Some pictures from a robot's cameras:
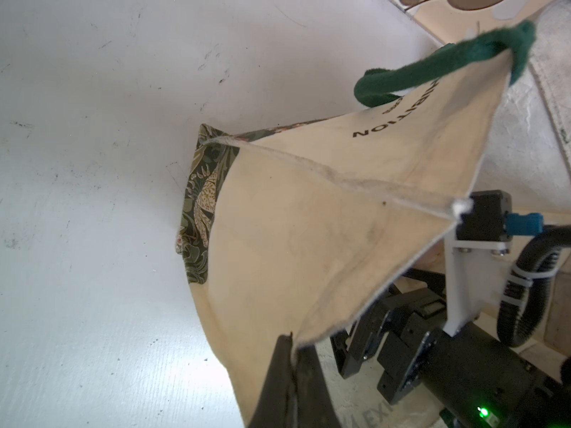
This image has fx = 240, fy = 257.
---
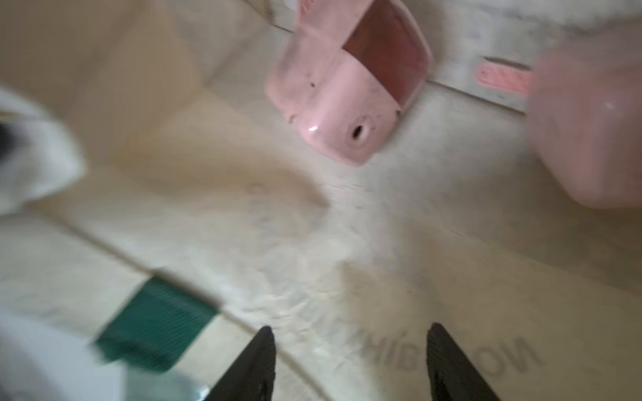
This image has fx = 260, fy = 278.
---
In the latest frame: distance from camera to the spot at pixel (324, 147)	12.2 cm
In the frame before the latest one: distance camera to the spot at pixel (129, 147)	24.5 cm
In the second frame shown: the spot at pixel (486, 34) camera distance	11.0 cm
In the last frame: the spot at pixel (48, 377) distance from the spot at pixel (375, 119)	37.9 cm
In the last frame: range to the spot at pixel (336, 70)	11.2 cm
